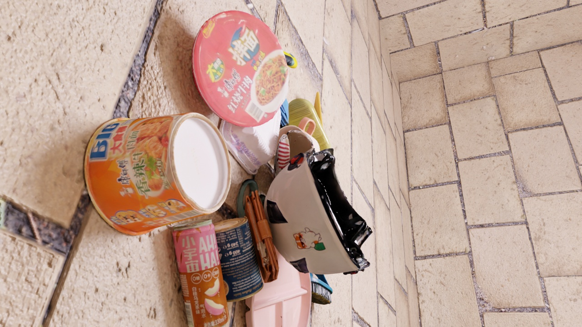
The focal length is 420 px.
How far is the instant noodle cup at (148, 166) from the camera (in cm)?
50.9
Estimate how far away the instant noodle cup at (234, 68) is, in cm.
71.0
